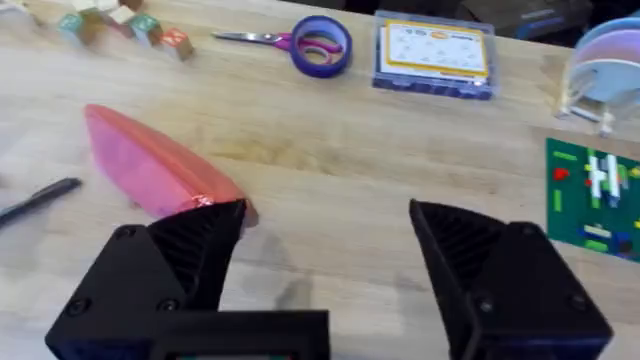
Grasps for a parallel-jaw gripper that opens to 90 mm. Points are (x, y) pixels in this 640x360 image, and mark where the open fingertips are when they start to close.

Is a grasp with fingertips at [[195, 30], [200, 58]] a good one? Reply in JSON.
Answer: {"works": false, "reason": "slips"}

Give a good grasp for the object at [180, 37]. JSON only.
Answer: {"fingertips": [[161, 62], [195, 36]]}

